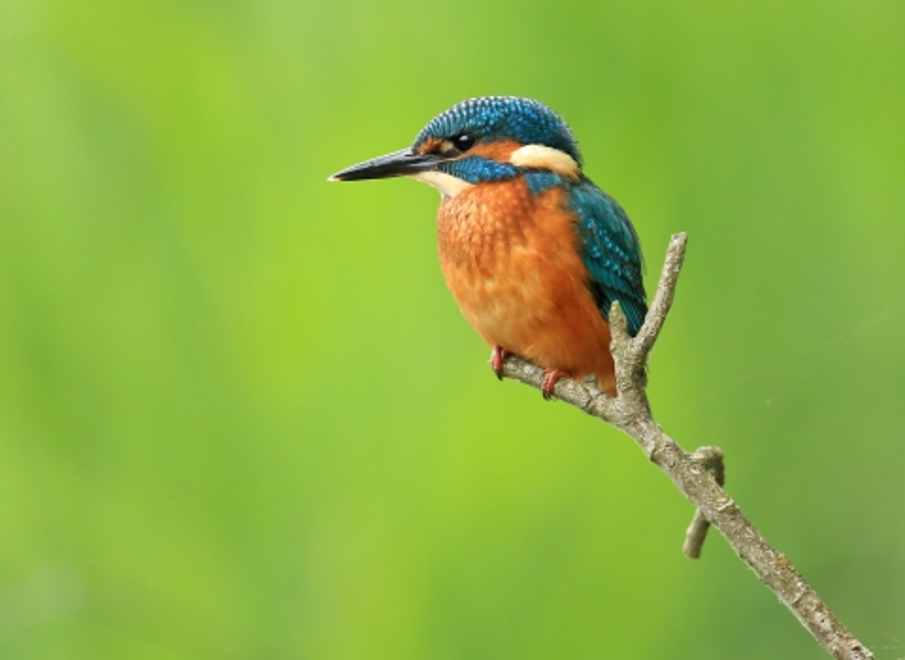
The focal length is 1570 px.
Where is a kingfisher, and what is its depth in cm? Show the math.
Location: (523, 236)
Edges: (447, 112), (613, 395)
Span in the image = sqrt((613 - 447)^2 + (395 - 112)^2) = 328 px
Real span: about 9.6 cm
Distance = focal length * real span / span in the image = 1570 * 9.6 / 328 = 46.0 cm
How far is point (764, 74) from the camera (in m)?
0.576
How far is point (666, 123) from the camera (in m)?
0.569
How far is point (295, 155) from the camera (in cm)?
59.9
